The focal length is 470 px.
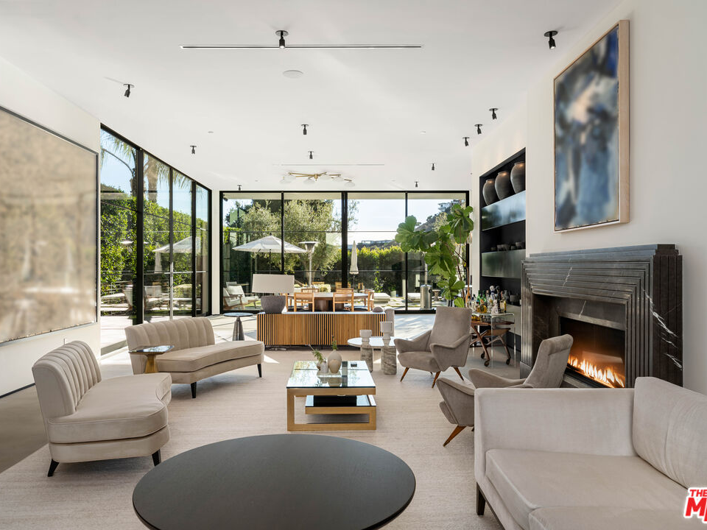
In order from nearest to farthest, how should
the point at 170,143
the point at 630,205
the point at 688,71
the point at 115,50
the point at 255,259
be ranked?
1. the point at 688,71
2. the point at 630,205
3. the point at 115,50
4. the point at 170,143
5. the point at 255,259

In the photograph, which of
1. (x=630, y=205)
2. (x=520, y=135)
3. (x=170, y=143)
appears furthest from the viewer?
(x=170, y=143)

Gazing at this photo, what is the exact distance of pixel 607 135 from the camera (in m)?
3.86

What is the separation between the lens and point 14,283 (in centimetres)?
472

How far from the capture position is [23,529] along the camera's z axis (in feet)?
7.84

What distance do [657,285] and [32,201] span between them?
18.9ft

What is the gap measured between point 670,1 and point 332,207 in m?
9.66

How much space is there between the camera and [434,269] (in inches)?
326

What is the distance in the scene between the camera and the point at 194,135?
7329mm

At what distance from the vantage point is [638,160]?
3566 mm

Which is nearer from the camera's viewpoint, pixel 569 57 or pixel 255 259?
pixel 569 57

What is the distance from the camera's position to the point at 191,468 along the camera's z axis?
2.16 metres

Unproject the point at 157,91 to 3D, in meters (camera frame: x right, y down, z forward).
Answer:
(-2.32, -2.05, 5.53)

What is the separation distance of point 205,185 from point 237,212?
1.19 meters

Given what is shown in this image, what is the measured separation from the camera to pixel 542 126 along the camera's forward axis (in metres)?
5.20

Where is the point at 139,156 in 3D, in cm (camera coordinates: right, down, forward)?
(-367, -186, 801)

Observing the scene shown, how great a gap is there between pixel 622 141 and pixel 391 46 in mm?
2188

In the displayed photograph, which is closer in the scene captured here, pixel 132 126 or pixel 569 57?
pixel 569 57

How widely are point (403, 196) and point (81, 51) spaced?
8996 millimetres

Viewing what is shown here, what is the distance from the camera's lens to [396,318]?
11.9 meters

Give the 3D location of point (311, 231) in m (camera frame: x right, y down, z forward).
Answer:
(-1.13, -0.89, 12.45)

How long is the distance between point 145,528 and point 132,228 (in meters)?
5.90
